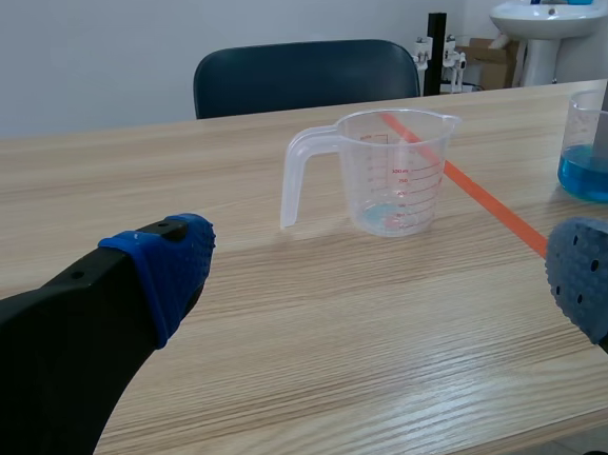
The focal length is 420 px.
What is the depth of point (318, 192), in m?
0.422
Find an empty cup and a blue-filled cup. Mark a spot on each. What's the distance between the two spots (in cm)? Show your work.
Empty cup: pixel (395, 174), depth ≈ 30.1 cm
Blue-filled cup: pixel (601, 179), depth ≈ 37.0 cm
Offset in the image plane ≈ 19.5 cm
Depth offset = 37.0 - 30.1 = 6.9 cm
Straight-line distance = √(offset in the image plane² + depth offset²) = √(19.5² + 6.9²) = 20.7 cm
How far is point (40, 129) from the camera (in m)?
1.532
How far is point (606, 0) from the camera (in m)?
2.140
